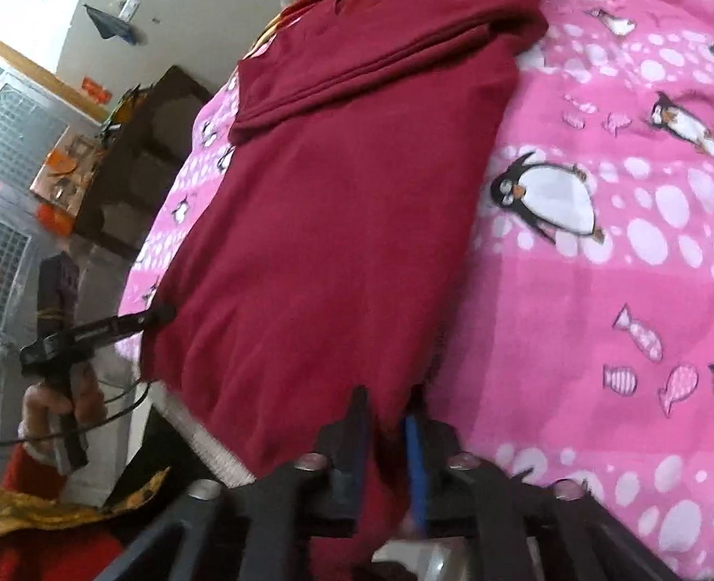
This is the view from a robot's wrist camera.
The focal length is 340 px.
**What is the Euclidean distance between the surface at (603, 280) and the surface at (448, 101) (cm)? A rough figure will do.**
14 cm

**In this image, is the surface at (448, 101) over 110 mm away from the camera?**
yes

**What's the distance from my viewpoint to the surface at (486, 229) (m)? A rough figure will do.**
0.14 m

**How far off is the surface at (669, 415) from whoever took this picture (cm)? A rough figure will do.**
8 cm

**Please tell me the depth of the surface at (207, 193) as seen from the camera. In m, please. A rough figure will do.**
0.43 m

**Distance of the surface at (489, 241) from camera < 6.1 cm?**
no

